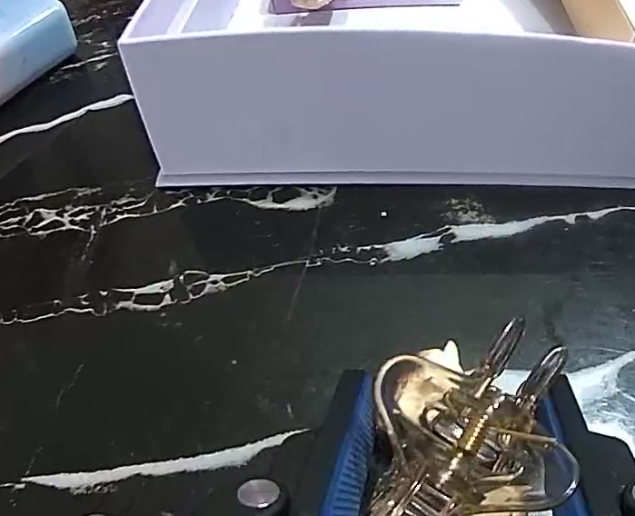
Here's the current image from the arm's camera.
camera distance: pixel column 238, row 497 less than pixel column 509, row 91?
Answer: Yes.
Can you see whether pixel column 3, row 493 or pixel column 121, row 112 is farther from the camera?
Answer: Pixel column 121, row 112.
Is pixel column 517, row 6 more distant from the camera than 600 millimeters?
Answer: No.
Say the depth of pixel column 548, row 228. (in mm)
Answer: 167 millimeters.
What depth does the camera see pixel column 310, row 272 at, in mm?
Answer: 168 millimeters.
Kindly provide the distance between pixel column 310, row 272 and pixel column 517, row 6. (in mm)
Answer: 175 millimeters.
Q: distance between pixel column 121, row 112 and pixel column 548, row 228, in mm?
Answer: 176 millimeters.
